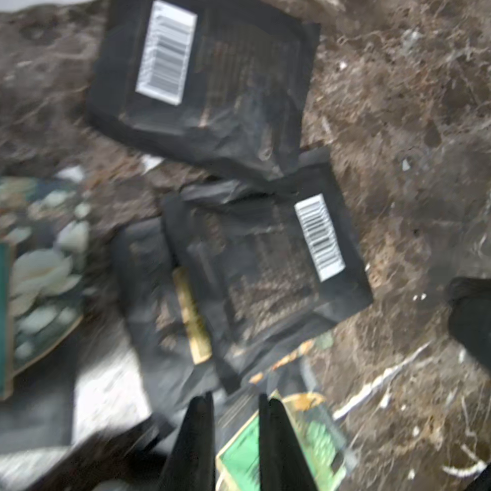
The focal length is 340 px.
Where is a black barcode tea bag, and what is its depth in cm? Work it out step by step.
Location: (202, 75)
Opposite edges: (106, 31), (305, 97)
Size in the image = sqrt((305 - 106)^2 + (97 - 31)^2) = 210 px
Actual size: about 8.6 cm
Depth = focal length * actual size / size in the image = 340 * 8.6 / 210 = 13.9 cm
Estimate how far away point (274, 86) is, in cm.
15.2
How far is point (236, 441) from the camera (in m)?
0.152
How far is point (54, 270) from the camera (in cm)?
11.2
